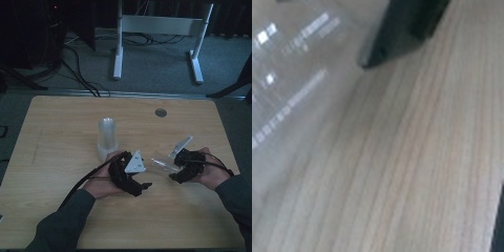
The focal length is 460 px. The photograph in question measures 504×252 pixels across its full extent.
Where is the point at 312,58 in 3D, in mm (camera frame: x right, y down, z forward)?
(-23, -24, 162)

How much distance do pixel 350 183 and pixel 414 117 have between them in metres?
0.05

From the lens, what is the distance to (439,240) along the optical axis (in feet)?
0.61

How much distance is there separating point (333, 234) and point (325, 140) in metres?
0.05

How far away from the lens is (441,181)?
20.3cm

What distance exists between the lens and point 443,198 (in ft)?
0.65

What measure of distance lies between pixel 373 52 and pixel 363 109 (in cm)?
6.0

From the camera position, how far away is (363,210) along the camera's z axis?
0.19 m

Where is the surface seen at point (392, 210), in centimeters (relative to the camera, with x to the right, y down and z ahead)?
(0.6, 3.5, 19.3)

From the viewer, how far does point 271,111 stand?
148 mm

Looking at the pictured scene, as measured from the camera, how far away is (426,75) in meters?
0.24

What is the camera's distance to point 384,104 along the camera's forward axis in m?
0.23

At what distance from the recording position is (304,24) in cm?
16.8

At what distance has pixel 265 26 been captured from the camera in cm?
16.0

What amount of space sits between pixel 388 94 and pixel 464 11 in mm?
71

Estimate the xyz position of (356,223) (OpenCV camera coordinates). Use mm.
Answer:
(-9, 40, 190)
